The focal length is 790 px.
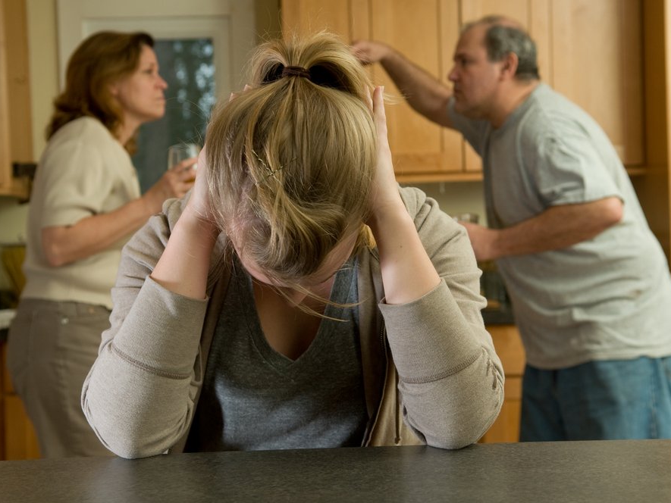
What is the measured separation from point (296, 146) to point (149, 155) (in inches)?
107

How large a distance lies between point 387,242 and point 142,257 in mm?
302

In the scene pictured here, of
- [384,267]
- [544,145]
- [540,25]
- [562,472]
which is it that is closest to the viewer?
[562,472]

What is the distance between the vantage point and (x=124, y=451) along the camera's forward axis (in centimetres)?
85

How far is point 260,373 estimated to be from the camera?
0.98m

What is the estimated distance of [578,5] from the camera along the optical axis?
9.53 ft

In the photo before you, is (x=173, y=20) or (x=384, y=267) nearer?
(x=384, y=267)

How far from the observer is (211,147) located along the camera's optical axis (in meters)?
0.81

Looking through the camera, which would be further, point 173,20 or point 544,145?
point 173,20

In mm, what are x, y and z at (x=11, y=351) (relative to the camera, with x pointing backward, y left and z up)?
(-1950, 799, -248)

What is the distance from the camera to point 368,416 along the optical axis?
0.99 metres

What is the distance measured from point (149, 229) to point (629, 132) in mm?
2360

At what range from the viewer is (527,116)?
6.44 ft

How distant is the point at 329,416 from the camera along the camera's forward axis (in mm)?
993

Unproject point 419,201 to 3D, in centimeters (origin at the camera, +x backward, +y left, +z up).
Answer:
(-102, -11, 6)

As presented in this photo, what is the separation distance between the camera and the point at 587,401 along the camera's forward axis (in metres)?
1.88

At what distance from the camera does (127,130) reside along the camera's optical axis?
86.1 inches

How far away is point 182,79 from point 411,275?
2706 mm

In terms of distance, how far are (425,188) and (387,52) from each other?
107 cm

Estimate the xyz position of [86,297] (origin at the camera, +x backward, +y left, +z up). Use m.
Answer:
(-1.94, 0.61, -0.11)

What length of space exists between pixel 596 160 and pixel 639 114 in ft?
3.88

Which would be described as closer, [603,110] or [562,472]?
[562,472]

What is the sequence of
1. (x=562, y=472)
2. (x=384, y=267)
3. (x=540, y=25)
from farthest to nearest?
(x=540, y=25) > (x=384, y=267) > (x=562, y=472)
